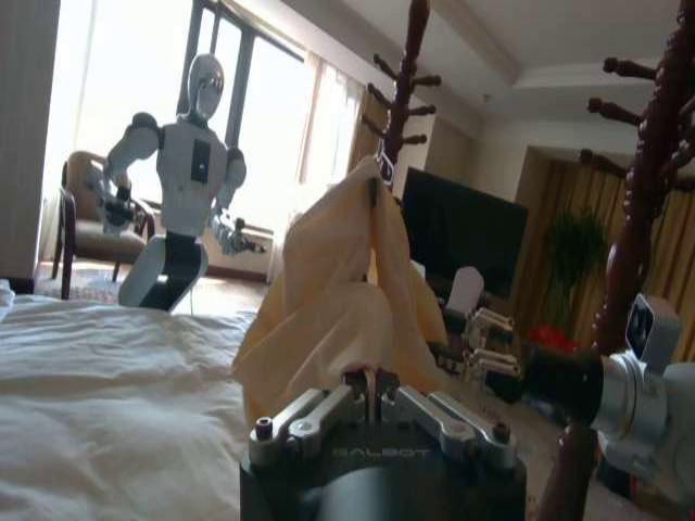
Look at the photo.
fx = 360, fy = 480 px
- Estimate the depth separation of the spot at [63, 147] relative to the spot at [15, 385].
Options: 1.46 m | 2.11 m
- 2.11 m
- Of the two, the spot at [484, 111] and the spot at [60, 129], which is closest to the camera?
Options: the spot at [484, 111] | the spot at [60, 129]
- the spot at [60, 129]
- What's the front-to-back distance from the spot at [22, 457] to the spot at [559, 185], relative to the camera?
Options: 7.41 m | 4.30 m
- 4.30 m
